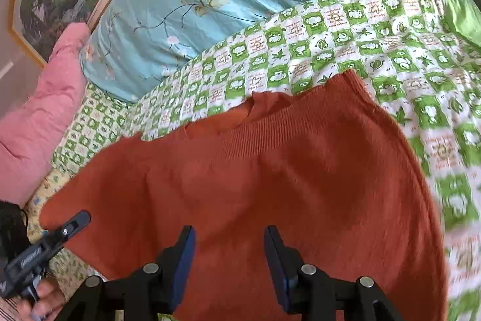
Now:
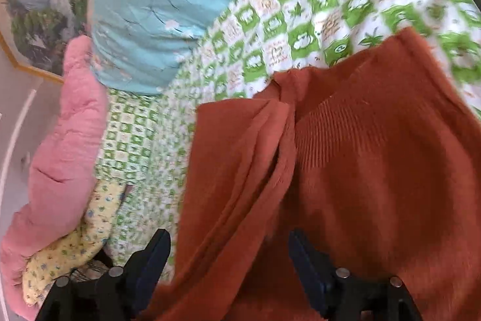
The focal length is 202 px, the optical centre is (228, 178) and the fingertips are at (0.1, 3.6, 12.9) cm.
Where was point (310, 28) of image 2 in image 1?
[285, 68]
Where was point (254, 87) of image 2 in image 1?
[232, 103]
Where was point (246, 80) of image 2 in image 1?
[226, 97]
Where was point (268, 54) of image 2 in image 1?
[248, 81]
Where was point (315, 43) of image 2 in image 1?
[286, 78]
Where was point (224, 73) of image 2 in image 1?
[207, 90]
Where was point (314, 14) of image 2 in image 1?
[291, 59]
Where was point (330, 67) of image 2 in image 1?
[294, 95]
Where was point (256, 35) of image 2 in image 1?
[242, 66]
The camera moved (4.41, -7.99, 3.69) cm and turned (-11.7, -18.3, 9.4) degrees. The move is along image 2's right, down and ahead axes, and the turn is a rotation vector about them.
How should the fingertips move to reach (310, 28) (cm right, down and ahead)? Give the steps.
Match in image 1: (285, 68)
Lens distortion: too large to triangulate
Depth by eye ≈ 16.7 cm
Right of the camera ≈ 9.1 cm
Down from the camera ≈ -16.9 cm
Offset = (right, down, depth) - fingertips = (9.1, -16.9, 16.7) - (0.1, 3.6, 12.9) = (9.0, -20.5, 3.8) cm
Is that point where the fingertips would close? no
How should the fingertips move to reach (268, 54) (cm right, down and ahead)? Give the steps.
Match in image 1: (248, 81)
Lens distortion: too large to triangulate
Depth by eye ≈ 21.9 cm
Right of the camera ≈ 5.0 cm
Down from the camera ≈ -15.7 cm
Offset = (right, down, depth) - fingertips = (5.0, -15.7, 21.9) - (0.1, 3.6, 12.9) = (4.9, -19.3, 9.0) cm
Is that point where the fingertips would close? no
